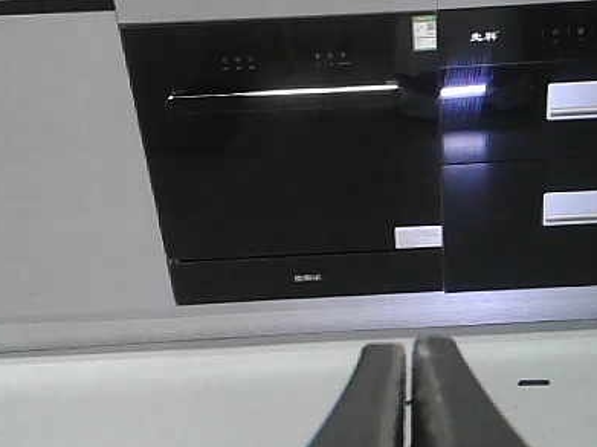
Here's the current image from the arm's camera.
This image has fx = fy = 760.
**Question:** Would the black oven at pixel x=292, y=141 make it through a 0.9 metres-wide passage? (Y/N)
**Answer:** Y

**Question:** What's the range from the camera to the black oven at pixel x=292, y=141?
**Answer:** Around 1.49 metres

